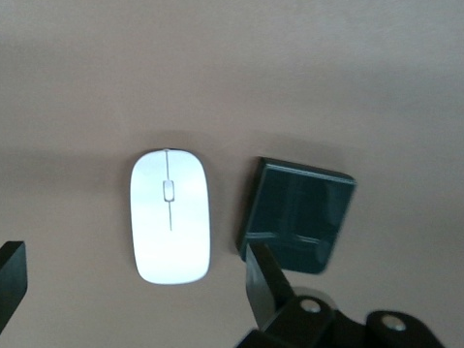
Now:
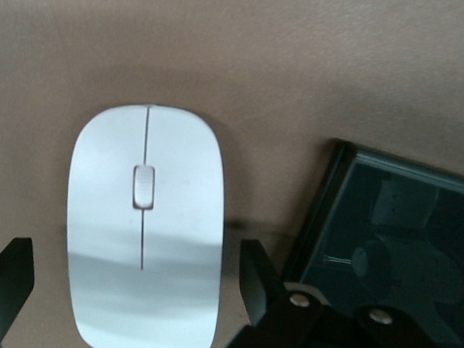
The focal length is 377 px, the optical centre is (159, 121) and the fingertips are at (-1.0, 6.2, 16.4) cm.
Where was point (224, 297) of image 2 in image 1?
[211, 247]
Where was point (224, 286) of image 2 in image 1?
[211, 241]
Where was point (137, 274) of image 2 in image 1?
[168, 233]
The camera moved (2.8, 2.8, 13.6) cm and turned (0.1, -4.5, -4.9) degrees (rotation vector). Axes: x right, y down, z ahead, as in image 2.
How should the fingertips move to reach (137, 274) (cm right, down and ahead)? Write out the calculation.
In image 1: (168, 233)
Lens distortion: small
Without the rotation = (168, 233) rotated by (-0.1, 4.5, 4.9) degrees = (188, 236)
Disparity in x = 188 - 137 = 51 px
Pixels from centre = 188 - 159 = 29 px
Depth = (focal length * move right - pixels from centre * move ahead) / disparity = (377 * 2.8 - 29 * 13.6) / 51 = (1055.6 - 394.4) / 51 = 661.2 / 51 = 13.0 cm
Right of the camera = (x - centre x) * depth / focal length = (137 - 159) * 13.0 / 377 = -0.8 cm
Down from the camera = (y - centre y) * depth / focal length = (274 - 121) * 13.0 / 377 = 5.3 cm
Offset = (right, down, depth) - fingertips = (-0.8, 5.3, 13.0) - (-1.0, 6.2, 16.4) = (0.2, -0.9, -3.4) cm
Would the fingertips close on that exact spot? maybe
